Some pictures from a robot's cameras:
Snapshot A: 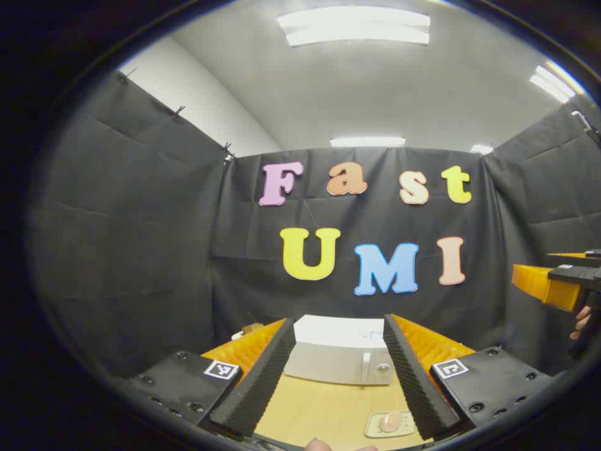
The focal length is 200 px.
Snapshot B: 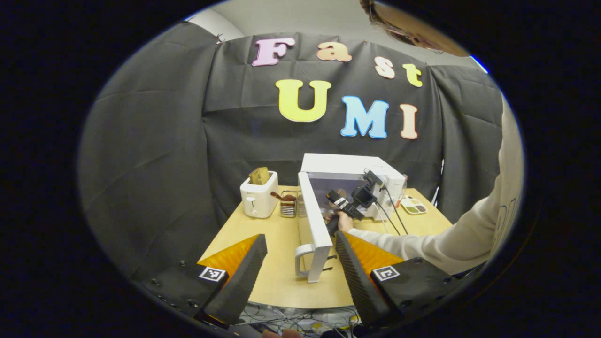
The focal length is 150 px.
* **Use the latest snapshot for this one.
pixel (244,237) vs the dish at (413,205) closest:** pixel (244,237)
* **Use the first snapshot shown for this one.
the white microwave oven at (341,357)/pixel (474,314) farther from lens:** pixel (474,314)
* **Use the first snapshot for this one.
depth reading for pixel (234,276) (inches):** 46.9
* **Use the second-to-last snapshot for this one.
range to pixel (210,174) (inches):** 52.0
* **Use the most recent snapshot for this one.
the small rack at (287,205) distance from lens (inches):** 26.1
